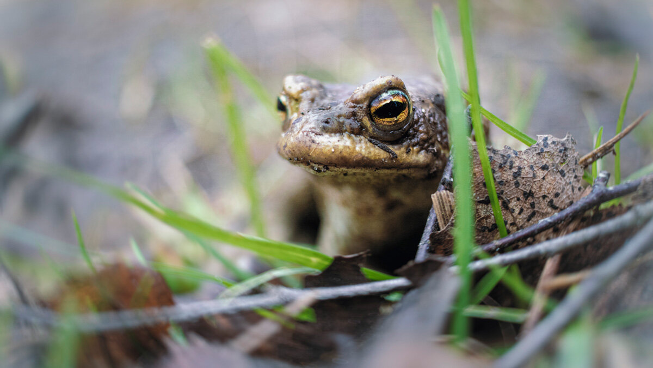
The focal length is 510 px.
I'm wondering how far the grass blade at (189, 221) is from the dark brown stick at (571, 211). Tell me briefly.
Estimated: 8.7 cm.
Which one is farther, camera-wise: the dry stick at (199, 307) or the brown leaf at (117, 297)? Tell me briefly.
The brown leaf, I'd say.
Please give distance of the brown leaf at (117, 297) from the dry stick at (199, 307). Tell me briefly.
About 3.7 cm, straight-line.
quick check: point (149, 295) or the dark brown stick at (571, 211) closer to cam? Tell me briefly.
The dark brown stick at (571, 211), I think.
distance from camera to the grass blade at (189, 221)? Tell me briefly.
I'd estimate 12.6 cm.
